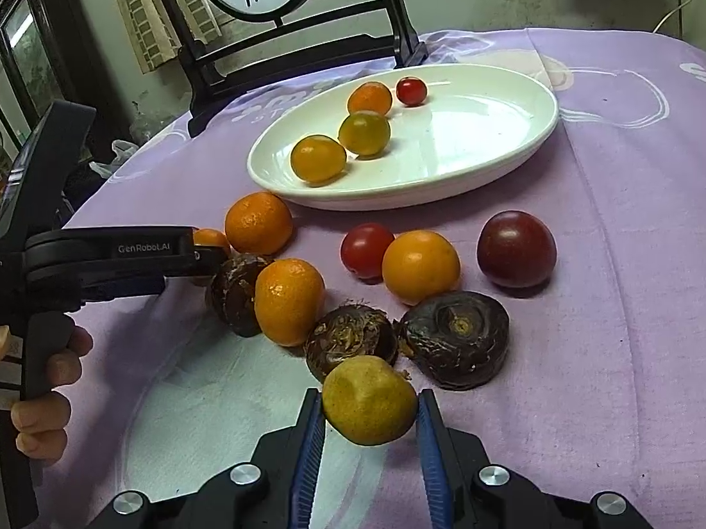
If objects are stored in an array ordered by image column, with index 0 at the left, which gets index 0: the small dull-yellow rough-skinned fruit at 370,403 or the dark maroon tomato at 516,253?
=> the small dull-yellow rough-skinned fruit
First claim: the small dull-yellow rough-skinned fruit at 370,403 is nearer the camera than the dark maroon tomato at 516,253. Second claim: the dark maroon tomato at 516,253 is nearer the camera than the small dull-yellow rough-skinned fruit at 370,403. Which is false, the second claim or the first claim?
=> the second claim
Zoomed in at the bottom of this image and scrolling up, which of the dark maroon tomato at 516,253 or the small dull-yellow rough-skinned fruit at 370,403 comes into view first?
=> the small dull-yellow rough-skinned fruit
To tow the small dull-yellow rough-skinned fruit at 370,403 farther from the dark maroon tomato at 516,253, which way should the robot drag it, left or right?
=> left
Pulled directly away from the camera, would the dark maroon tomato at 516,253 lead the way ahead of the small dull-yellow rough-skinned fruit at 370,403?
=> yes
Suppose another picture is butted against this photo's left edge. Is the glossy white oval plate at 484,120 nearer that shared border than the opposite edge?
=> no
